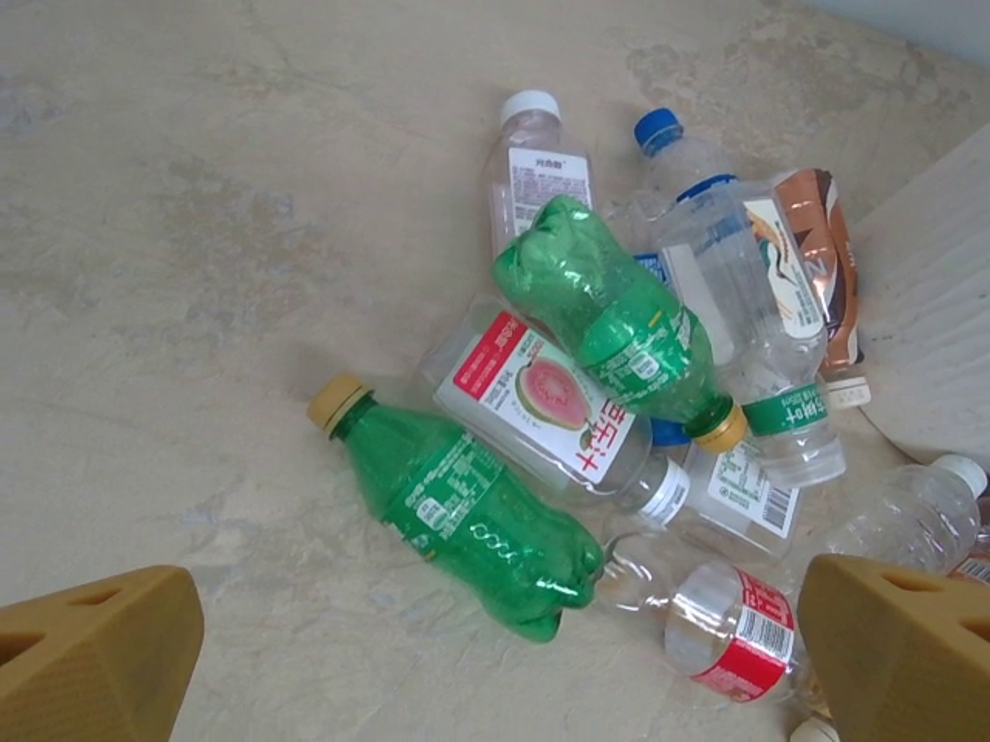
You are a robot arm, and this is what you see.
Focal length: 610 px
To slip past the red label at pixel (727, 626) without contact, should the gripper travel along the left or right part of the frame?
A: right
B: left
B
If a scanner bar swept this photo starting at its right side, which would it pass over later, the red label at pixel (727, 626) or the watermelon label at pixel (542, 399)?
A: the red label
B: the watermelon label
B
